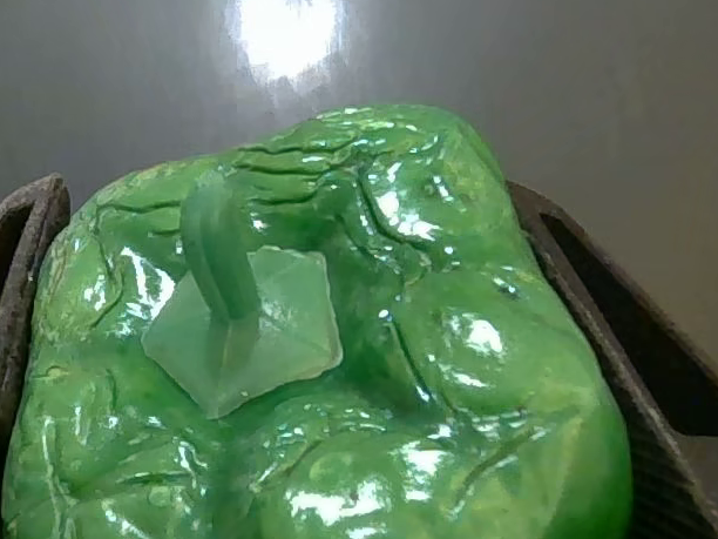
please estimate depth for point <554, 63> 26.9 centimetres
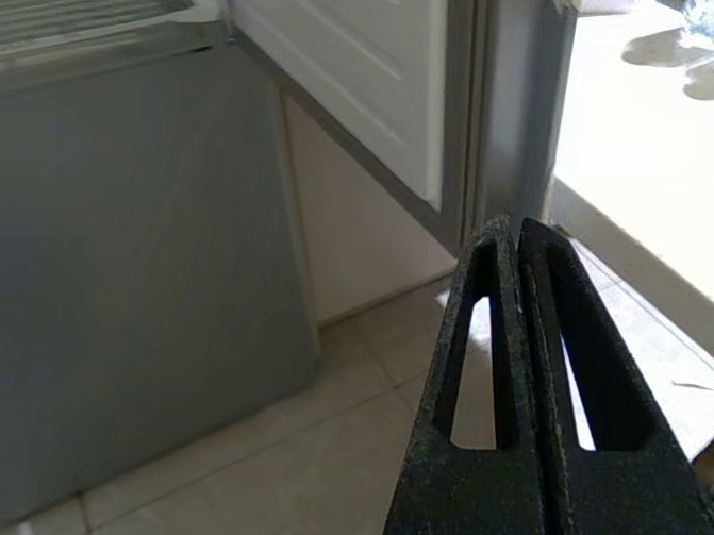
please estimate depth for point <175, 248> 103.7 centimetres
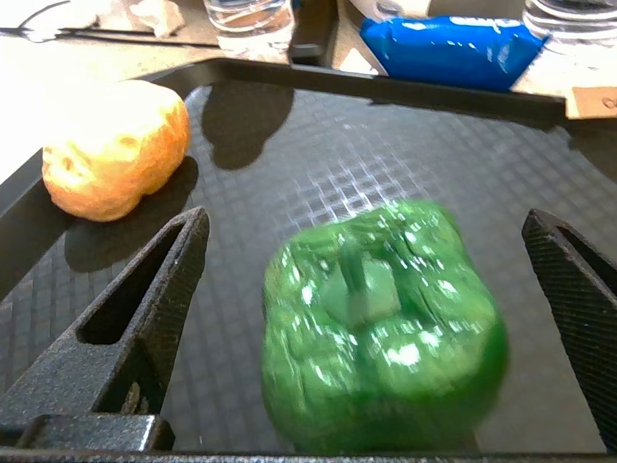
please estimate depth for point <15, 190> 25.2 centimetres
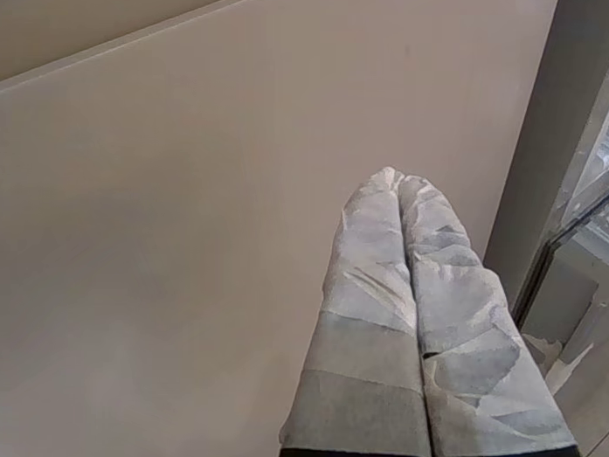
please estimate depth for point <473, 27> 23.2 centimetres
